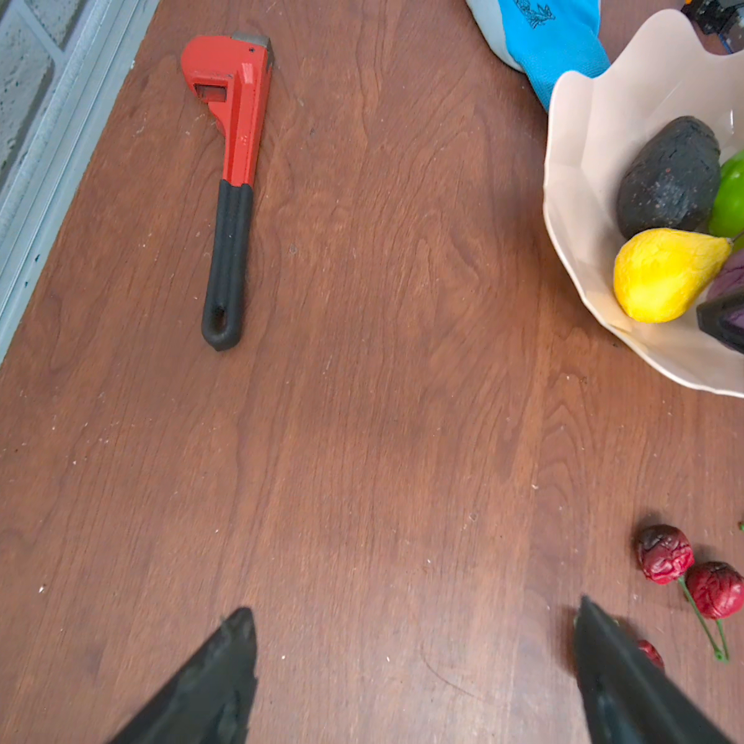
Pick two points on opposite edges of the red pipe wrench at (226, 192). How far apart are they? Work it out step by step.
Physical size ≈ 22.1 cm
Edge pixels: (226, 36), (226, 348)
Size in pixels = 348 − 36 = 312 px
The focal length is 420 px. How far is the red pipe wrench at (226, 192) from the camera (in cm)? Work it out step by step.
Depth = focal length × physical size / size in pixels = 420 × 22.1 / 312 = 29.8 cm
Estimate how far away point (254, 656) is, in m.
0.094
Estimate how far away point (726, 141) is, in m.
0.313
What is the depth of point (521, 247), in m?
0.311
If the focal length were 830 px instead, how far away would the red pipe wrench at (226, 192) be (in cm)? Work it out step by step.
Depth = focal length × physical size / size in pixels = 830 × 22.1 / 312 = 58.8 cm
